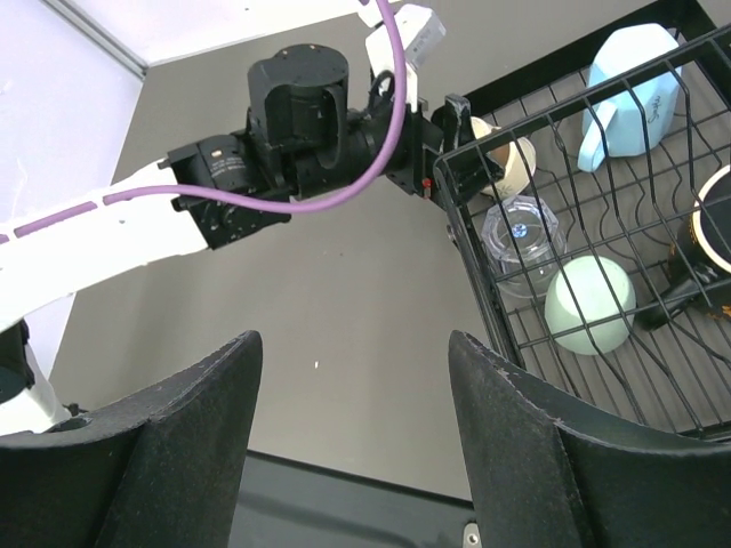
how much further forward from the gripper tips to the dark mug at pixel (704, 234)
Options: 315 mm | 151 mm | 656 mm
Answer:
151 mm
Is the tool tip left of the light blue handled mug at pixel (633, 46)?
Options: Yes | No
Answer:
Yes
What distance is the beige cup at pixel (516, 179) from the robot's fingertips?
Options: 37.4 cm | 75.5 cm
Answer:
37.4 cm
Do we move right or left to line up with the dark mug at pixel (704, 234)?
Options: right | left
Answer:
right
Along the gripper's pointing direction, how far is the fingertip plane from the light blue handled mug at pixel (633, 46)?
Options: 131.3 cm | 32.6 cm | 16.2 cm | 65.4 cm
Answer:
32.6 cm
